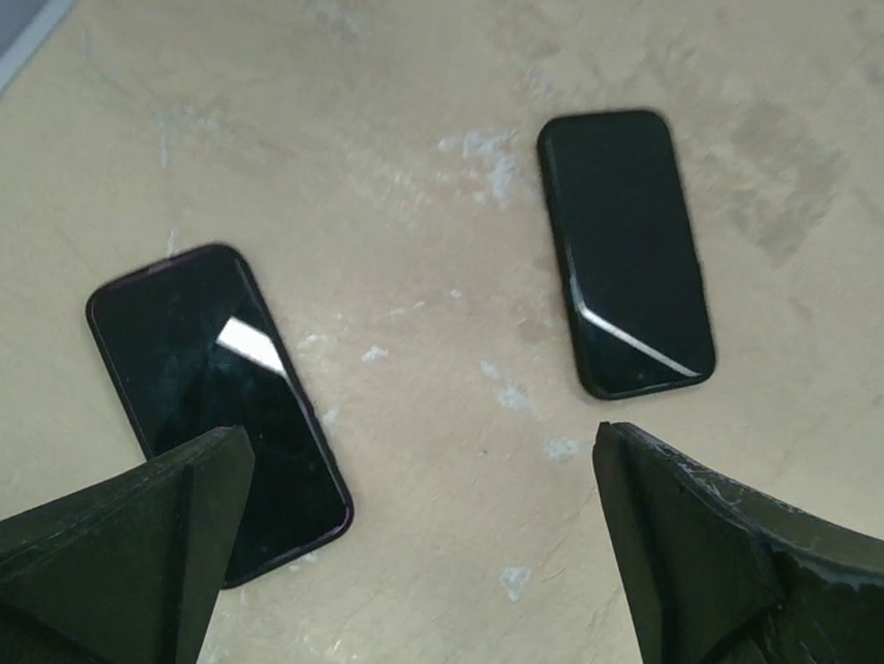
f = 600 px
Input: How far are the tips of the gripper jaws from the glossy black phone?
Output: 166 mm
